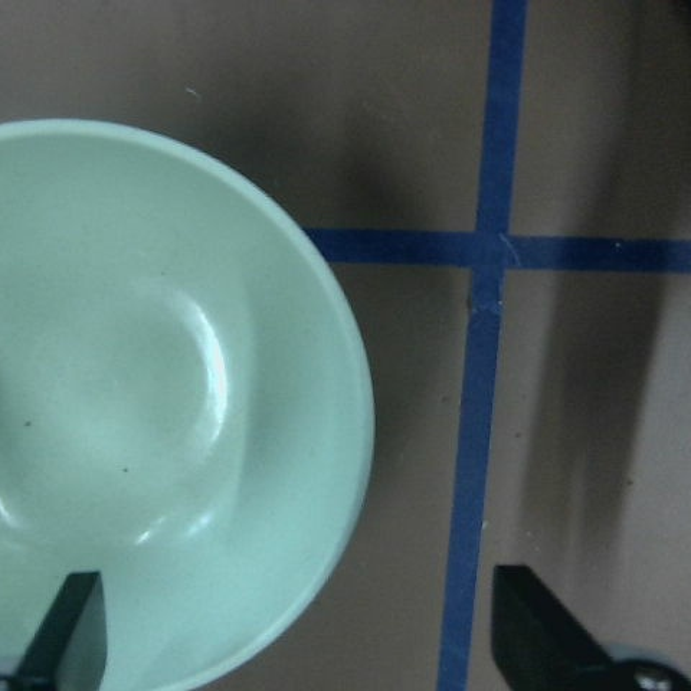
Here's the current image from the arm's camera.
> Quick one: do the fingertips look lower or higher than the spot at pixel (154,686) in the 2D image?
Higher.
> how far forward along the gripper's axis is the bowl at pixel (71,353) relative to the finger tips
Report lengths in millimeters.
44mm.
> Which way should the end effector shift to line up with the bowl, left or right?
Left.
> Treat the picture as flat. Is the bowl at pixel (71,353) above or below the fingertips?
Above.
